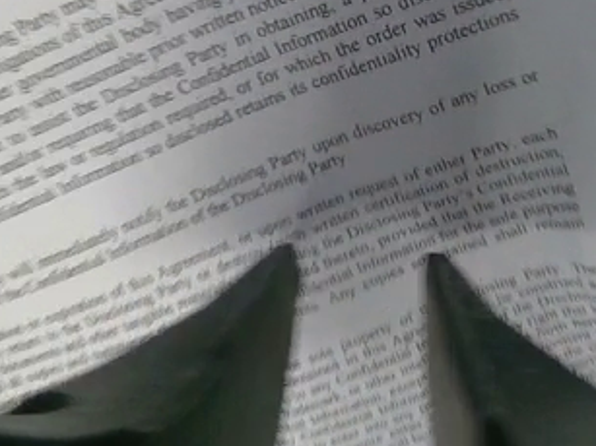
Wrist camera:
1. Looking at this photo, would you say pixel (577, 359) is nearer to the camera than pixel (230, 299)? True or false?
false
2. Depth-wise, which is further back, pixel (540, 435) or pixel (360, 138)?
pixel (360, 138)
3. Can you tell how far pixel (288, 22) is from the camera (millimetres)? Leave out the unit.
138
4. Is pixel (276, 233) at less than 120 mm from the camera? True or false?
false
5. please estimate depth for pixel (132, 78)
[millimetres] Leave out the unit.
144
